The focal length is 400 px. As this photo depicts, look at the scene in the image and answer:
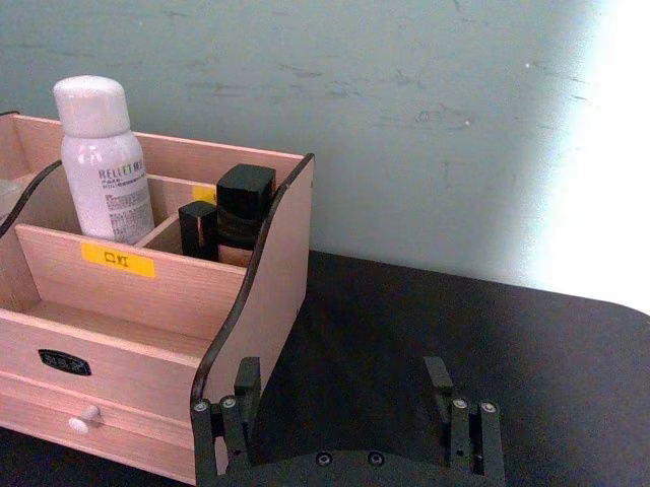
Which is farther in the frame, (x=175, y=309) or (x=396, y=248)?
(x=396, y=248)

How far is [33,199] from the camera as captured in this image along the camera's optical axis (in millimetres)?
259

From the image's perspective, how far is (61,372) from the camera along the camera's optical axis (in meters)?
0.214

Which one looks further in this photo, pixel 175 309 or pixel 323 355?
pixel 323 355

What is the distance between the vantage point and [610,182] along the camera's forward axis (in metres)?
0.357

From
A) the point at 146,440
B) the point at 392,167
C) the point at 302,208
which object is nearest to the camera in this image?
the point at 146,440

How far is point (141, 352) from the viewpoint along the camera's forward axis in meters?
0.189

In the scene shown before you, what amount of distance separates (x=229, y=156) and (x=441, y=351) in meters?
0.231

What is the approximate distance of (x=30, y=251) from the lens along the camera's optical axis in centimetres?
25.7

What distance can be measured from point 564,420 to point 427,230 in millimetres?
206

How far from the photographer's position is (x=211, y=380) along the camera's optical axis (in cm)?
18.1

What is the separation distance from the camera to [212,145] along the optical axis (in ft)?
1.030

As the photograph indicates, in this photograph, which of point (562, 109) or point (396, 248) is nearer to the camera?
point (562, 109)

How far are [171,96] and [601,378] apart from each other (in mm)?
464

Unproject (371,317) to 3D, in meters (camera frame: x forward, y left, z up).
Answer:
(0.353, -0.043, -0.065)

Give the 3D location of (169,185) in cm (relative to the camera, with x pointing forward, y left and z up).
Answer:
(27.8, 10.7, 4.1)

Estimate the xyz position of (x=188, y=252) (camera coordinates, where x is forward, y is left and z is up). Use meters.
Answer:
(0.258, 0.086, -0.005)

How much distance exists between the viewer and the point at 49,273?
0.263 meters

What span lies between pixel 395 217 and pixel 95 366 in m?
0.303

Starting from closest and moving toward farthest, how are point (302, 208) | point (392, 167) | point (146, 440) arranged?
1. point (146, 440)
2. point (302, 208)
3. point (392, 167)

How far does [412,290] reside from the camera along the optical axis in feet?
1.285

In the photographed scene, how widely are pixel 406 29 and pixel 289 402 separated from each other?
30.8 centimetres

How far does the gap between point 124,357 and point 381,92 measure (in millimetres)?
296
